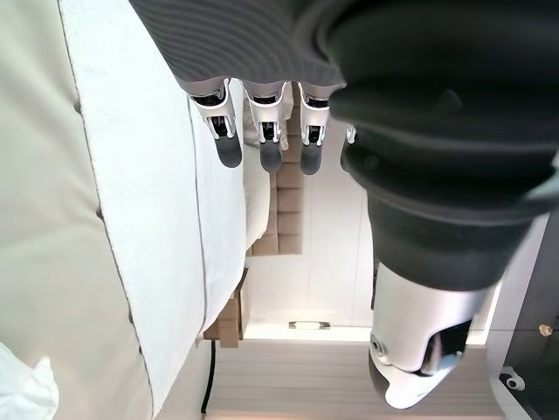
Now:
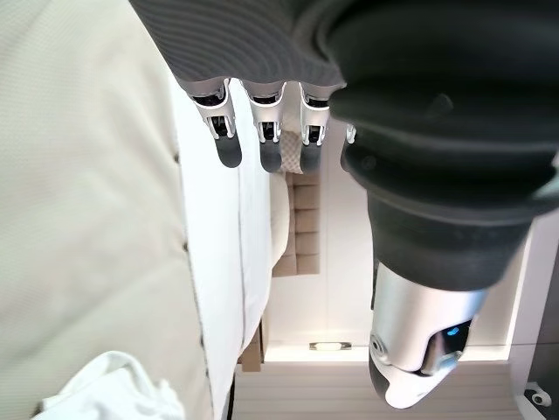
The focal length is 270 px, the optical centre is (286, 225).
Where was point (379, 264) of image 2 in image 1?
on the gripper
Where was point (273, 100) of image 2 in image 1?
on the gripper
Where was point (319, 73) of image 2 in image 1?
on the gripper
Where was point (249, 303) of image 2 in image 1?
[211, 280]
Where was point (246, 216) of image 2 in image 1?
[206, 188]
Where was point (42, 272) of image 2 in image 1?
out of view
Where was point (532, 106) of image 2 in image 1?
on the gripper
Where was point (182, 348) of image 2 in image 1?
[96, 325]
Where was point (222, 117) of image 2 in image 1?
on the gripper
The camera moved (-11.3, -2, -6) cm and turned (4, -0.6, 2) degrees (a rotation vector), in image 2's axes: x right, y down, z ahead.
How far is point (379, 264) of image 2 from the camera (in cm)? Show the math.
Match in image 1: it moves with the camera, so can't triangulate
Estimated depth: about 6.7 cm
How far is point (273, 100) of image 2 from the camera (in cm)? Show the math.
Match in image 1: it moves with the camera, so can't triangulate
Estimated depth: about 13.0 cm
